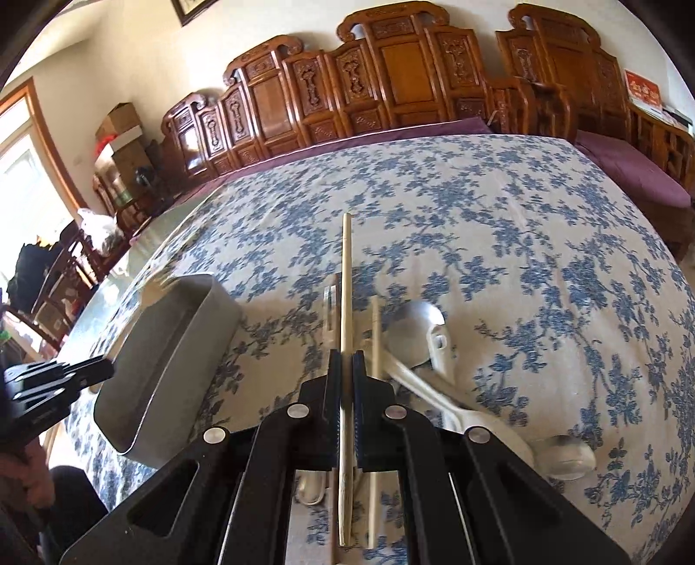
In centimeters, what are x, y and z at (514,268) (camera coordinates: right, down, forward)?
(15.7, -2.3, 21.4)

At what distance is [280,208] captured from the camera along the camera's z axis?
44.4 cm

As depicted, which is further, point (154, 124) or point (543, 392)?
point (154, 124)

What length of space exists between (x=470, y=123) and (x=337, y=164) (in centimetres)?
72.2

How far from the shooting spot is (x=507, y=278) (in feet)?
0.685

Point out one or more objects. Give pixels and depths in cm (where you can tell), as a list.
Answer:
- maroon cushion (630, 170)
- single pale bamboo chopstick (346, 278)
- metal spoon (415, 333): 19.1 cm

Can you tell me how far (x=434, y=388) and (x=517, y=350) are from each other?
7.0 cm

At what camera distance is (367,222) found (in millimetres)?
327

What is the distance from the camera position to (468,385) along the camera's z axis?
0.162 m

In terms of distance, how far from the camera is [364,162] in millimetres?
488

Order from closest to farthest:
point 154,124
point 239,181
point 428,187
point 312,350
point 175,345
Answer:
point 312,350
point 175,345
point 428,187
point 239,181
point 154,124

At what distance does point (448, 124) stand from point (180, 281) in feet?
3.618

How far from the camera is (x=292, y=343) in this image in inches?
9.18

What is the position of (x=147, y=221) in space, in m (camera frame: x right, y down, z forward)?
(-1.294, -0.467, 1.349)

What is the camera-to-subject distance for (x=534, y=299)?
0.608 feet

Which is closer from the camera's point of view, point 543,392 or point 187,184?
point 543,392

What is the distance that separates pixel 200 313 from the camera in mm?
221

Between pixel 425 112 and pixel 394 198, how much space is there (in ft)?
3.047
